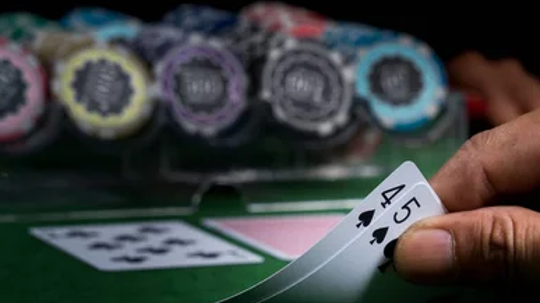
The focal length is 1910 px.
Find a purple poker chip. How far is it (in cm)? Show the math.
Pixel: (203, 87)
Opposite edges: (176, 46), (229, 127)
Size in pixels = √((229 - 176)² + (127 - 46)²) = 97 px
Real size ≈ 3.8 cm
Depth = focal length · real size / size in pixels = 1910 · 3.8 / 97 = 74.8 cm
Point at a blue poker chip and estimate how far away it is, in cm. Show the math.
Pixel: (401, 84)
Opposite edges: (373, 45), (429, 124)
Size in pixels = √((429 - 373)² + (124 - 45)²) = 97 px
Real size ≈ 4.1 cm
Depth = focal length · real size / size in pixels = 1910 · 4.1 / 97 = 80.7 cm
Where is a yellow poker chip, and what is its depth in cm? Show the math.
Pixel: (105, 91)
Opposite edges: (63, 62), (148, 120)
Size in pixels = √((148 - 63)² + (120 - 62)²) = 103 px
Real size ≈ 4.0 cm
Depth = focal length · real size / size in pixels = 1910 · 4.0 / 103 = 74.2 cm
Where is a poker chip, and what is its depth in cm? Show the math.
Pixel: (309, 88)
Opposite edges: (276, 46), (339, 130)
Size in pixels = √((339 - 276)² + (130 - 46)²) = 105 px
Real size ≈ 4.2 cm
Depth = focal length · real size / size in pixels = 1910 · 4.2 / 105 = 76.4 cm
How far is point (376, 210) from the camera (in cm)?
45.1
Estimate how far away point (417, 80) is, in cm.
81.1
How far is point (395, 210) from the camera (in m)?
0.452
